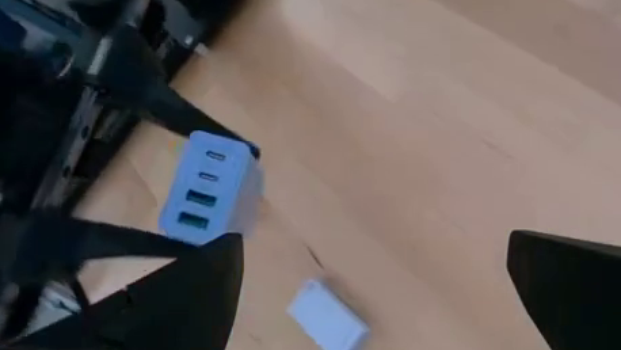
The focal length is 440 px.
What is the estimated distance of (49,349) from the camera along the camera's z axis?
0.191 feet

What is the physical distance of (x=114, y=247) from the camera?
0.641 ft

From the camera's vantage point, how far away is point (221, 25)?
0.51m

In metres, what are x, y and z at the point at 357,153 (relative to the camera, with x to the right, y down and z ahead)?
(0.042, -0.018, 0.385)

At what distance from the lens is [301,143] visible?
41.7 cm

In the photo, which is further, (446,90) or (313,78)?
(313,78)

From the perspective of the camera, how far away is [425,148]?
0.36m

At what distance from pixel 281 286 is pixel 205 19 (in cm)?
30.3

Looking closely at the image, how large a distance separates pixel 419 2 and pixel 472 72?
8.9 cm

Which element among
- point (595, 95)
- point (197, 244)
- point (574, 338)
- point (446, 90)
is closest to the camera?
point (574, 338)

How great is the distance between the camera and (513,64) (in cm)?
33.6

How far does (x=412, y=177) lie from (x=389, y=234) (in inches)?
1.97

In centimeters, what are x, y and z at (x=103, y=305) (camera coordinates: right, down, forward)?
(-3.2, 2.0, 7.0)

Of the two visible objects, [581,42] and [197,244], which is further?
[581,42]

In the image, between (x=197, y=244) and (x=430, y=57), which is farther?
(x=430, y=57)

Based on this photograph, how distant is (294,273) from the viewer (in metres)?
0.39

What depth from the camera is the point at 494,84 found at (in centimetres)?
34.0

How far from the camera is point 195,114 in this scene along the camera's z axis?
0.21 metres

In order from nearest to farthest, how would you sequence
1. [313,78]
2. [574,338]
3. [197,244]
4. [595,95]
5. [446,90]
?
[574,338], [197,244], [595,95], [446,90], [313,78]

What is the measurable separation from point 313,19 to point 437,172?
20.9 cm

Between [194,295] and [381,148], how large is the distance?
30.9 centimetres

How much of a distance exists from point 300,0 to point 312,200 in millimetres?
215

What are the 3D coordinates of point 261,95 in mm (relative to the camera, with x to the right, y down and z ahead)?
(-50, -81, 456)
